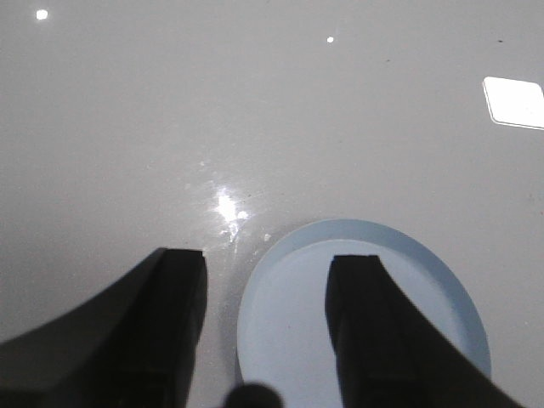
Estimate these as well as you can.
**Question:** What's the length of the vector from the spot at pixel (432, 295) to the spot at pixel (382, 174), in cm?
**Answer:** About 11.9 centimeters.

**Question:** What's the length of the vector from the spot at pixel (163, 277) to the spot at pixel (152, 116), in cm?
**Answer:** About 34.0 centimeters.

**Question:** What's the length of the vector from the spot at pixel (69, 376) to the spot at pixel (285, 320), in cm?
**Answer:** About 27.1 centimeters.

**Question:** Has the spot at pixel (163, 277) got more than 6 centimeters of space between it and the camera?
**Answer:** Yes.

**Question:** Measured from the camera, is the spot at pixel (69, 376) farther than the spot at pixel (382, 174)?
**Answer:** No.

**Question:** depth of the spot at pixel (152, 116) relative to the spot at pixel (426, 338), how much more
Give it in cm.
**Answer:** About 33.4 centimeters.

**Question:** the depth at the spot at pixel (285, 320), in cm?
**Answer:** About 31.9 centimeters.

